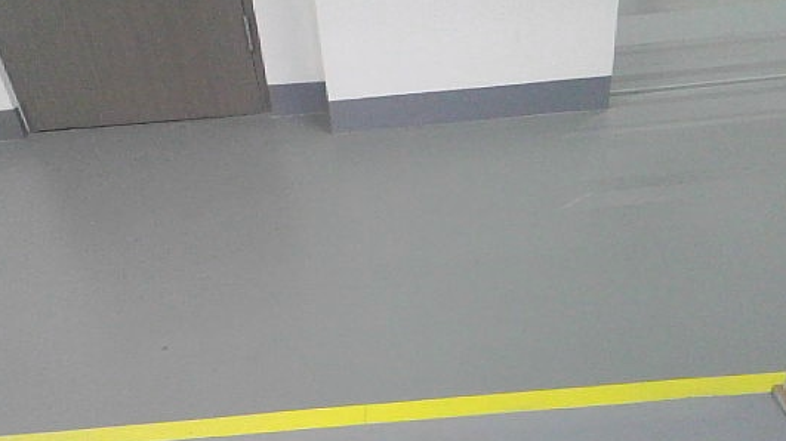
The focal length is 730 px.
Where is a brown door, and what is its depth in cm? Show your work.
Location: (122, 55)
Endpoints: (3, 63), (262, 63)
Size in pixels = 262 - 3 = 259 px
Physical size ≈ 98.1 cm
Distance = focal length · physical size / size in pixels = 730 · 98.1 / 259 = 276.5 cm
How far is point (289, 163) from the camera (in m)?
2.49
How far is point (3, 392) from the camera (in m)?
1.63
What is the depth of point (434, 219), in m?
2.07
